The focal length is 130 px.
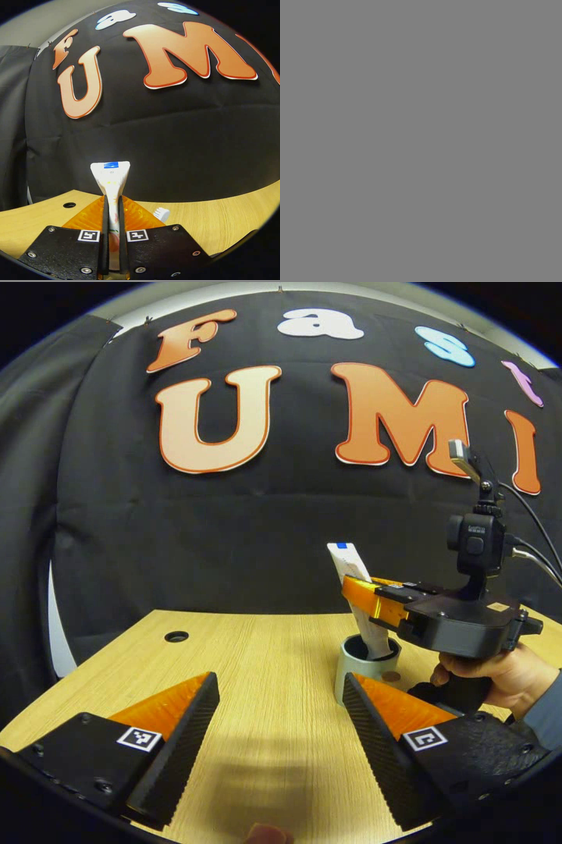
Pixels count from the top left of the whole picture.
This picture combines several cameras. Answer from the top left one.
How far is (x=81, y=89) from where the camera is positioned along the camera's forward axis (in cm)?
40.4

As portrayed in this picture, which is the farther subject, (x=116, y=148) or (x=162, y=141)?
(x=116, y=148)

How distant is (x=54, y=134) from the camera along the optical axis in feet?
1.633

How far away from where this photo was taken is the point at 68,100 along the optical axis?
1.447 feet

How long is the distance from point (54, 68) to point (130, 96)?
1.823 feet

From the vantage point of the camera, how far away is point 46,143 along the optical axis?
491 millimetres

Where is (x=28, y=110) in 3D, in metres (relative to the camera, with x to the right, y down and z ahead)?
(-0.631, -0.209, 0.482)

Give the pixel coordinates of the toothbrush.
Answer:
(161, 214)

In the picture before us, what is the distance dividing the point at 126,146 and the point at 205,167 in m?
0.239

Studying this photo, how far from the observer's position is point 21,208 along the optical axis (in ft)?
0.752

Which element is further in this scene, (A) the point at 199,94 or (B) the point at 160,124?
(B) the point at 160,124

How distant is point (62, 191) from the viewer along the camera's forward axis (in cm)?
49.8

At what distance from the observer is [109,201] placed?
112 millimetres

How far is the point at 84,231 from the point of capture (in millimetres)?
55

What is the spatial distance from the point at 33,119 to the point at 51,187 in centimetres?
44.6

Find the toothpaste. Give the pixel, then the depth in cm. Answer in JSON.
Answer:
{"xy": [110, 177], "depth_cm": 14.2}

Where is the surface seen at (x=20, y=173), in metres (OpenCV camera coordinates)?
(-0.638, 0.212, 0.415)

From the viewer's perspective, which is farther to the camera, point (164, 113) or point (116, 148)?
point (116, 148)

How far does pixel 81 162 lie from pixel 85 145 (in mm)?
87
